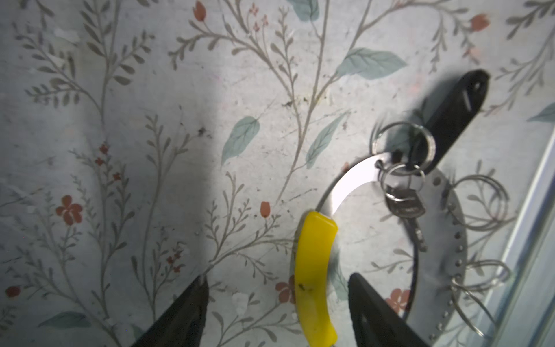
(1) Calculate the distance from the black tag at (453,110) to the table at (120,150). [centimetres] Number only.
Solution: 15.3
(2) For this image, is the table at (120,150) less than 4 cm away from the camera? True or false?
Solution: false
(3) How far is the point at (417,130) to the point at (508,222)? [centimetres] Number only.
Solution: 7.3
